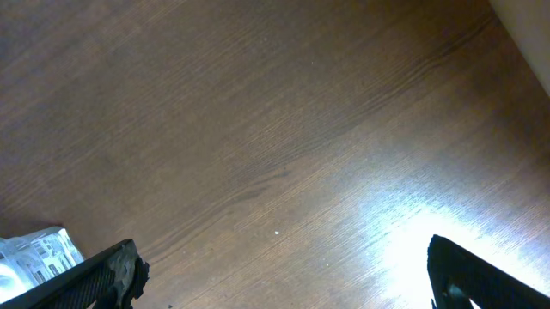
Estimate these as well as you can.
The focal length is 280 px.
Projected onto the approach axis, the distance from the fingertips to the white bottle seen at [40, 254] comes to 17.6 centimeters.
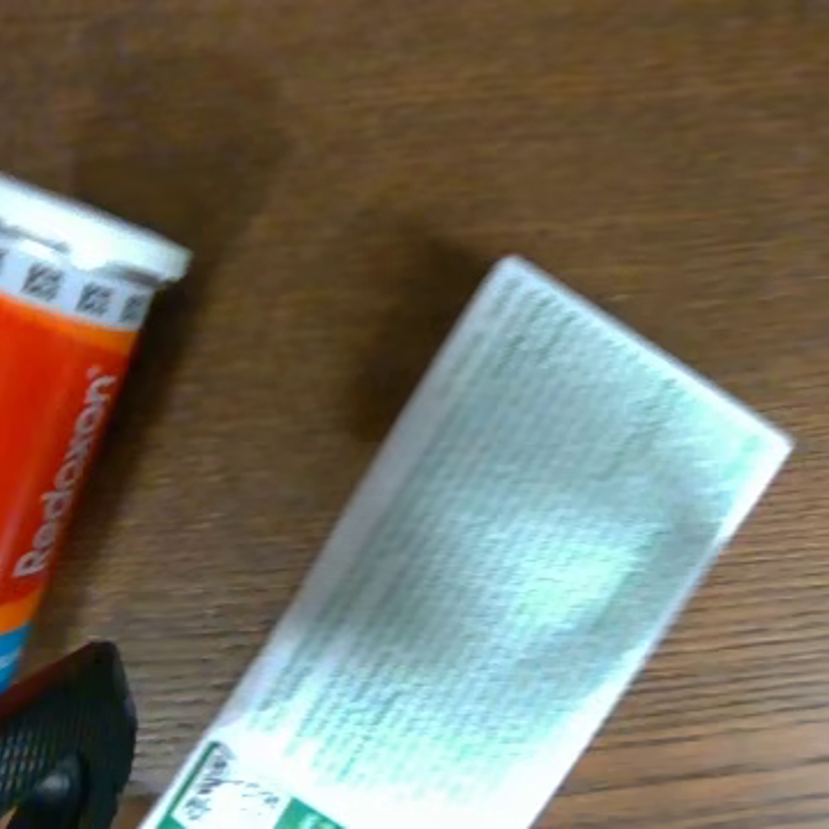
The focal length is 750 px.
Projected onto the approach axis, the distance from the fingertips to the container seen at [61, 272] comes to 3.6 centimeters.
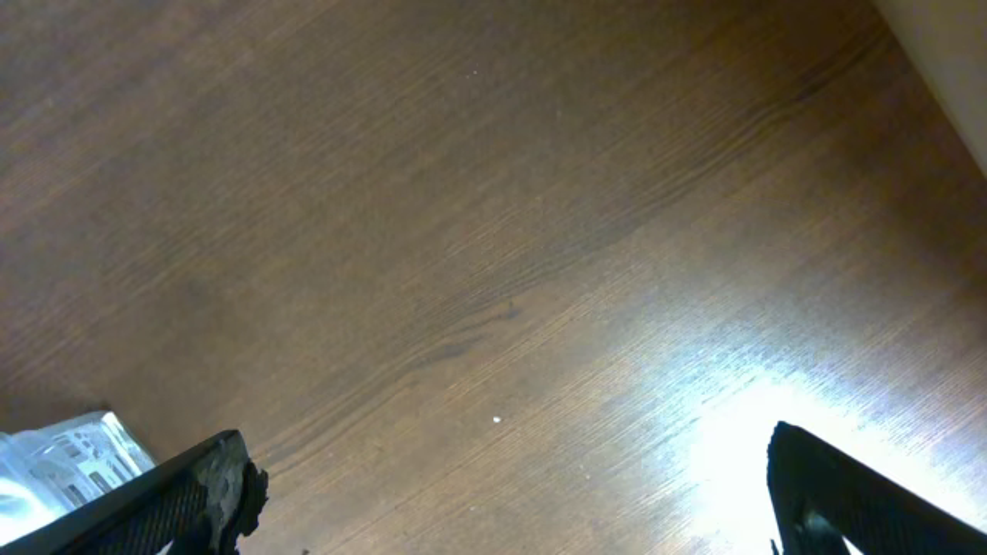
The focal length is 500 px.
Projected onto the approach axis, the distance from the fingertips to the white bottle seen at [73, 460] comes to 17.4 centimeters.
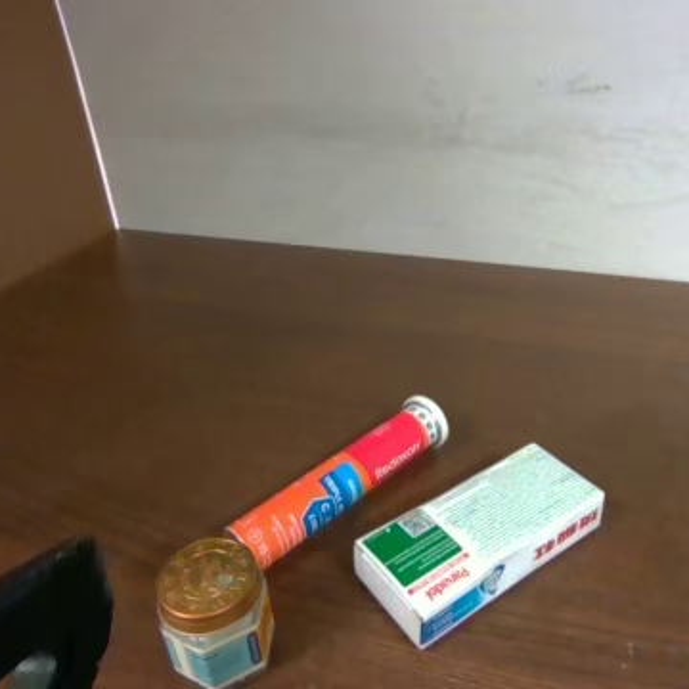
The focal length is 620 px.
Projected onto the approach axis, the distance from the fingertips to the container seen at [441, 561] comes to 13.4 centimeters.
